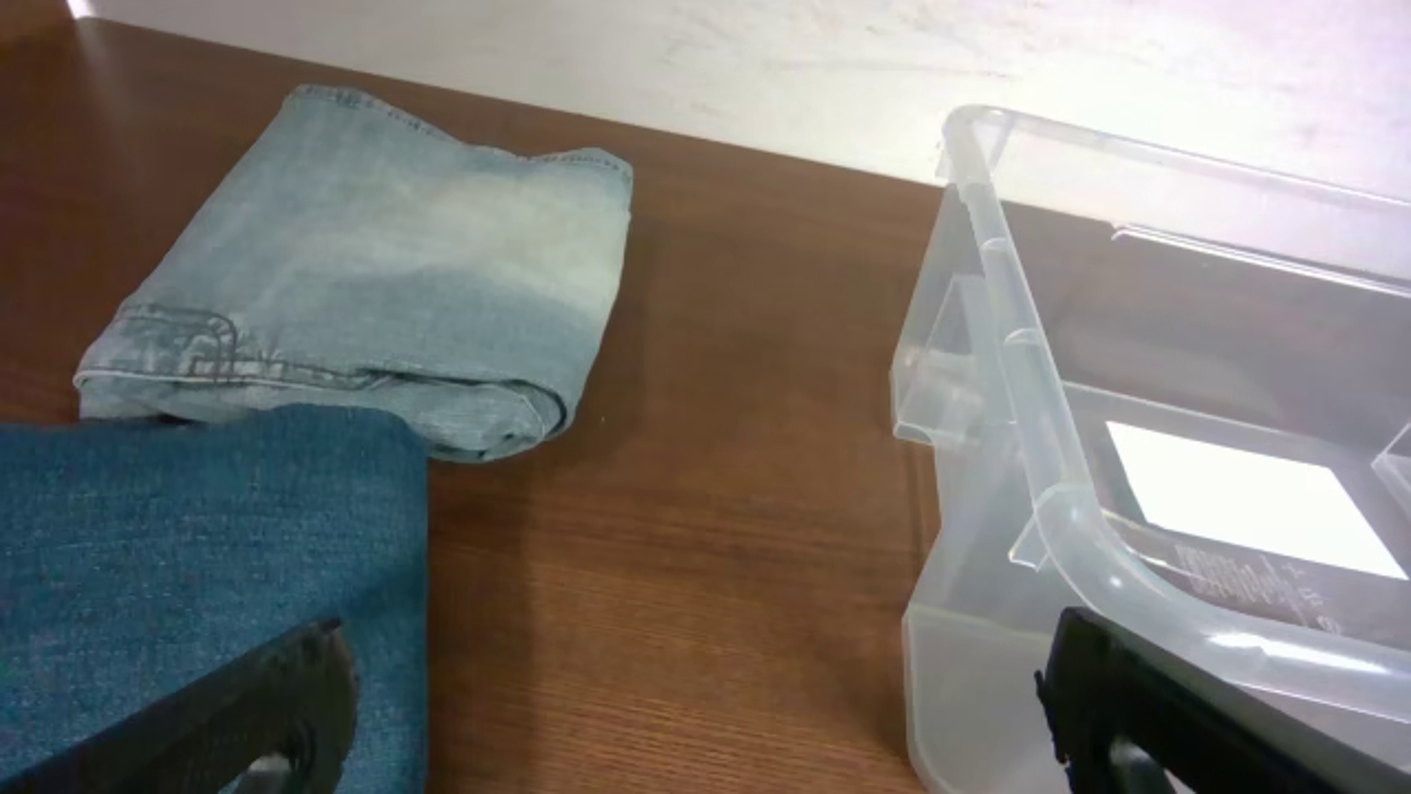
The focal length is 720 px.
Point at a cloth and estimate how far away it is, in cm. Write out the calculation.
Location: (389, 272)
Edge pixels: (173, 247), (613, 299)
Span in pixels = sqrt((613 - 173)**2 + (299 - 247)**2) = 443 px
True span ~ 18.8 cm
Depth = focal length * true span / span in pixels = 720 * 18.8 / 443 = 30.6 cm
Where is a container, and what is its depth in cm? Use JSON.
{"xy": [1154, 362], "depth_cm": 39.3}
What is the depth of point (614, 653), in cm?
25.1
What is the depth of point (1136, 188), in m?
0.334
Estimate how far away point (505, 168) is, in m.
0.400
